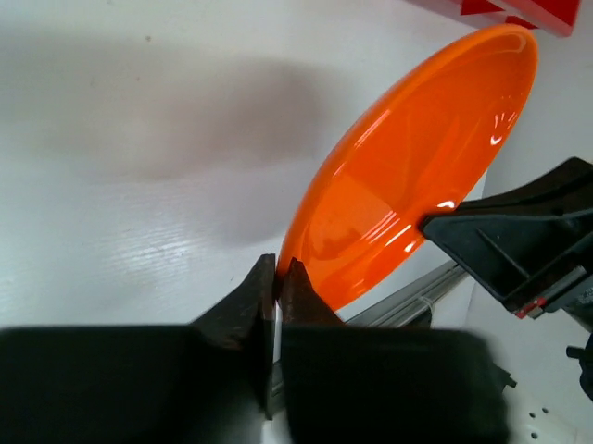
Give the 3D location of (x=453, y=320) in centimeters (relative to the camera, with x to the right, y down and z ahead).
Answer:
(31.4, 19.0, 72.3)

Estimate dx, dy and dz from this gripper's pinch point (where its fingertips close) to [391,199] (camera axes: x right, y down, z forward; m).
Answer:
(0.059, -0.031, 0.053)

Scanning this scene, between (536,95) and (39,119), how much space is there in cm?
69.9

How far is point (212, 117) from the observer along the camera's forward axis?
0.242 m

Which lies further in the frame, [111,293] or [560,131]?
[560,131]

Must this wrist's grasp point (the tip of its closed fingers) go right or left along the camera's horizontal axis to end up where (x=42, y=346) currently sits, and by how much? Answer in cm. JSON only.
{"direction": "left", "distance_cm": 1.7}

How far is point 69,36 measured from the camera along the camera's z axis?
0.579ft

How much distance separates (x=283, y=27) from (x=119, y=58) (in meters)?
0.122

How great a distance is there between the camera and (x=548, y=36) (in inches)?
22.78

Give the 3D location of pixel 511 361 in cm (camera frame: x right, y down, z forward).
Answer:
(43.3, 27.3, 72.4)

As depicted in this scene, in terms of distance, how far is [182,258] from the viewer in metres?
0.256

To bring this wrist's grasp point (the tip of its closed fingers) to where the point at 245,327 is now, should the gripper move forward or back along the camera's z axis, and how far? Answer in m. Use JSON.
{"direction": "back", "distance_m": 0.073}

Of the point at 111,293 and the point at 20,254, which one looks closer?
the point at 20,254

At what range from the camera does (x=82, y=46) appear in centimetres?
18.1

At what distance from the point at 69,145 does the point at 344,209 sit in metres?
0.146

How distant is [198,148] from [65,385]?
0.225m

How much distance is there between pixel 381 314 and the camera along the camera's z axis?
49.6 cm

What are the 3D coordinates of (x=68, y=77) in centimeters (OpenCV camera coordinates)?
(-11.5, -7.4, 18.0)

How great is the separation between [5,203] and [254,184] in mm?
154

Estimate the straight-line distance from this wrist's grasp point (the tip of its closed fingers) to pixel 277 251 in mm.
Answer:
172

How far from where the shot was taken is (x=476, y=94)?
6.96 inches

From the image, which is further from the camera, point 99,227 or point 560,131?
point 560,131

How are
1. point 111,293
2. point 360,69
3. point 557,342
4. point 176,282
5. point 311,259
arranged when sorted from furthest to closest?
point 557,342 → point 360,69 → point 176,282 → point 111,293 → point 311,259

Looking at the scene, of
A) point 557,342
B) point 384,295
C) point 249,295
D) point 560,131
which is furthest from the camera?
point 557,342

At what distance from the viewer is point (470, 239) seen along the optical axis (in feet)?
0.739

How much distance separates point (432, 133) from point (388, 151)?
2.8 centimetres

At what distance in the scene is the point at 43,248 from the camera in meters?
0.193
